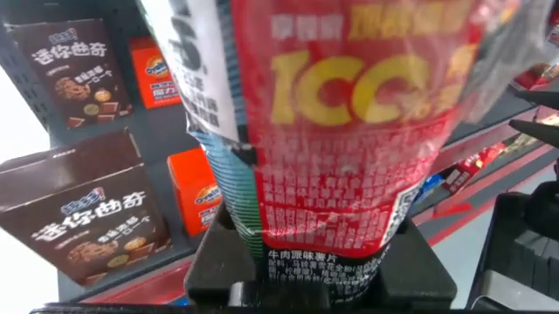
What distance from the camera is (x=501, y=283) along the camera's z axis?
356 millimetres

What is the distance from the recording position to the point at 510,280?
35.9cm

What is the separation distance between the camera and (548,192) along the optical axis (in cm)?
37.9

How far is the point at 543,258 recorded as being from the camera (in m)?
0.378

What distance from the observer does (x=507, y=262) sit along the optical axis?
37.4 cm

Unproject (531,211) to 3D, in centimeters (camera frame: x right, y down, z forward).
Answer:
(35.5, 7.1, 39.6)

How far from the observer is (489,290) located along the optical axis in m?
0.350

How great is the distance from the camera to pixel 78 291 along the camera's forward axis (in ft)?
0.878

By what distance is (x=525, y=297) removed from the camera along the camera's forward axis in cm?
34.9

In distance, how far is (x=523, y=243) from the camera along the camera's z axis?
1.278 ft

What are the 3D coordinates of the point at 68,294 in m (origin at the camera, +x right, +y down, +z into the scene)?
(-0.197, 0.125, 0.264)
